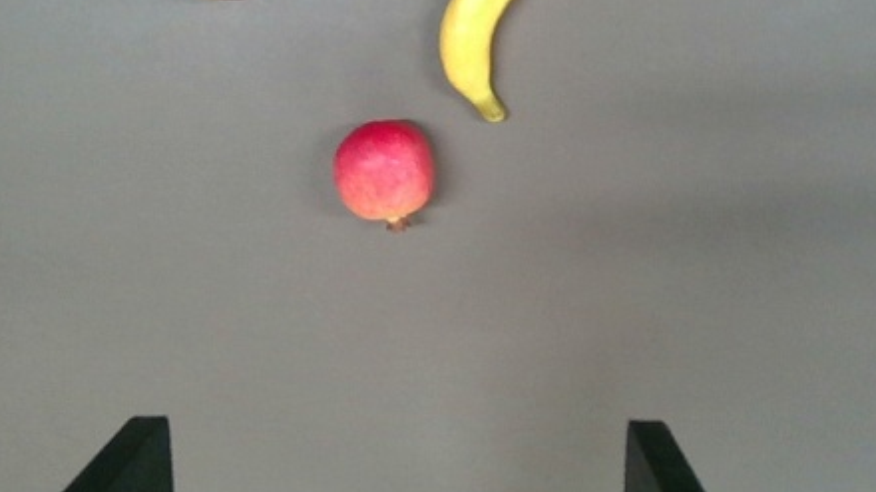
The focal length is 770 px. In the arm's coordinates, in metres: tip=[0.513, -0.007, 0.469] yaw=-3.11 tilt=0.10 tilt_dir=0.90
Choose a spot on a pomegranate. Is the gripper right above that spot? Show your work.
Pomegranate: at (385, 172)
Spot straight below the gripper: (471, 148)
Error right in the picture ≈ -0.061 m
Error up in the picture ≈ -0.008 m
Picture right, in the arm's axes = (cos(yaw), sin(yaw)) = (cos(-3.11), sin(-3.11)) = (-1.000, -0.032)
Picture up, in the arm's axes = (-sin(yaw), cos(yaw)) = (0.032, -1.000)
Move = error right × picture right + error up × picture up = -0.061 × (-1.000, -0.032) + (-0.008) × (0.032, -1.000) = (0.061, 0.010) m
New position = tip + move = (0.513, -0.007) + (0.061, 0.010) = (0.574, 0.003) m
Length of the move = √(0.061² + 0.010²) = 0.062 m
Lined up (within 0.02 m)? 0.062 ≥ 0.02, so no
